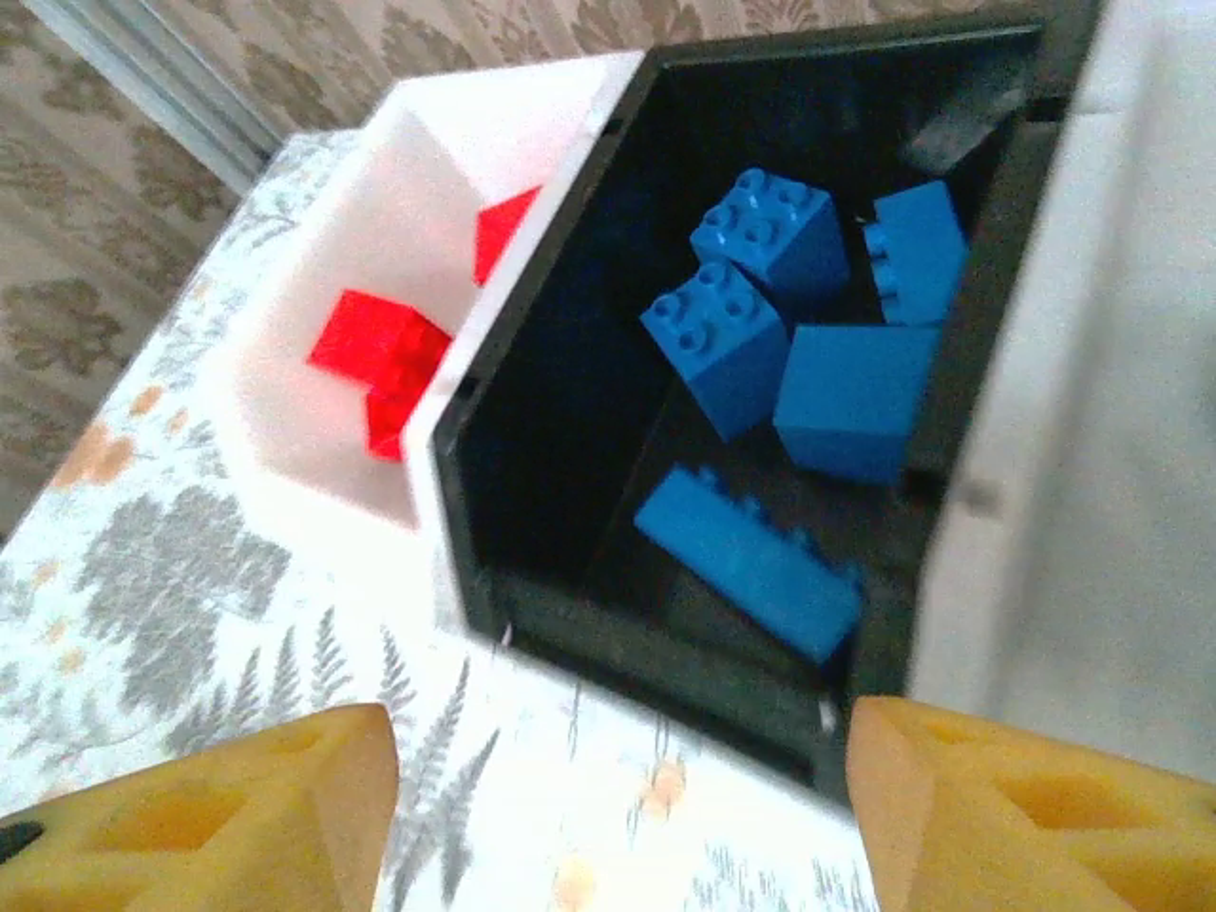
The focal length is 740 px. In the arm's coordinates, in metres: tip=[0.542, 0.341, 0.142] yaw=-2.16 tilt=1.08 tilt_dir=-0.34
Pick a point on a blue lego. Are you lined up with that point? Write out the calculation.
Blue lego: pixel (766, 569)
Going straight down, the gripper lands at: (821, 833)
Error right in the picture: about 0.004 m
Error up in the picture: about 0.054 m
Picture right, in the arm's axes = (cos(yaw), sin(yaw)) = (cos(-2.16), sin(-2.16)) = (-0.556, -0.831)
Picture up, in the arm's axes = (-sin(yaw), cos(yaw)) = (0.831, -0.556)
Move = error right * picture right + error up * picture up = 0.004 * (-0.556, -0.831) + 0.054 * (0.831, -0.556) = (0.043, -0.033) m
New position = tip + move = (0.542, 0.341) + (0.043, -0.033) = (0.585, 0.308) m
Length of the move = sqrt(0.043^2 + (-0.033)^2) = 0.054 m
Lined up (within 0.02 m)? 0.054 >= 0.02, so no
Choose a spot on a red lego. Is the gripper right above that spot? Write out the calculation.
Red lego: pixel (500, 219)
Going straight down, the gripper lands at: (821, 833)
Error right in the picture: about -0.080 m
Error up in the picture: about 0.219 m
Picture right, in the arm's axes = (cos(yaw), sin(yaw)) = (cos(-2.16), sin(-2.16)) = (-0.556, -0.831)
Picture up, in the arm's axes = (-sin(yaw), cos(yaw)) = (0.831, -0.556)
Move = error right * picture right + error up * picture up = -0.080 * (-0.556, -0.831) + 0.219 * (0.831, -0.556) = (0.226, -0.055) m
New position = tip + move = (0.542, 0.341) + (0.226, -0.055) = (0.768, 0.286) m
Length of the move = sqrt(0.226^2 + (-0.055)^2) = 0.233 m
Lined up (within 0.02 m)? 0.233 >= 0.02, so no
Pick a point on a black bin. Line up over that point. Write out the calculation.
Black bin: pixel (572, 417)
Going straight down, the gripper lands at: (821, 833)
Error right in the picture: about -0.043 m
Error up in the picture: about 0.106 m
Picture right, in the arm's axes = (cos(yaw), sin(yaw)) = (cos(-2.16), sin(-2.16)) = (-0.556, -0.831)
Picture up, in the arm's axes = (-sin(yaw), cos(yaw)) = (0.831, -0.556)
Move = error right * picture right + error up * picture up = -0.043 * (-0.556, -0.831) + 0.106 * (0.831, -0.556) = (0.112, -0.023) m
New position = tip + move = (0.542, 0.341) + (0.112, -0.023) = (0.654, 0.318) m
Length of the move = sqrt(0.112^2 + (-0.023)^2) = 0.114 m
Lined up to begin with (within 0.02 m)? 0.114 >= 0.02, so no
